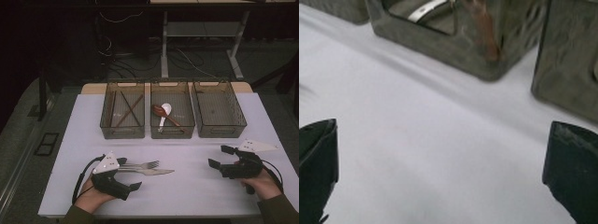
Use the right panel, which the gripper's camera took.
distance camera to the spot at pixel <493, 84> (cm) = 22.6
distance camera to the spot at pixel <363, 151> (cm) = 19.0
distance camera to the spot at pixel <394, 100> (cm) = 22.3
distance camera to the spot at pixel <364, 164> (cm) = 18.2
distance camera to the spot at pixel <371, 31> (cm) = 30.2
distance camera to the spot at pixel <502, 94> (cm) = 21.9
